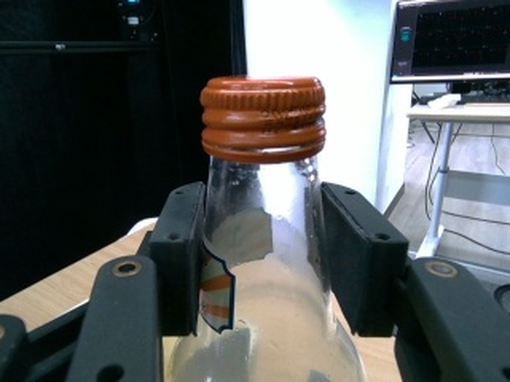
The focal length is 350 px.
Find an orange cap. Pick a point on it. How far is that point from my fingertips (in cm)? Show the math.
Where the fingertips would meet: at (259, 210), depth ≈ 11.2 cm
Orange cap: at (262, 116), depth ≈ 7.3 cm
Forward = object depth - fingertip depth = 7.3 - 11.2 = -3.9 cm
Right of the fingertips ≈ -0.3 cm
Down from the fingertips ≈ -2.2 cm
Distance = √(forward² + right² + down²) = √((-3.9)² + (-0.3)² + (-2.2)²) = 4.5 cm
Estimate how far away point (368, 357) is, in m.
0.414
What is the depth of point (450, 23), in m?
1.454
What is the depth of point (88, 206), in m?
1.503
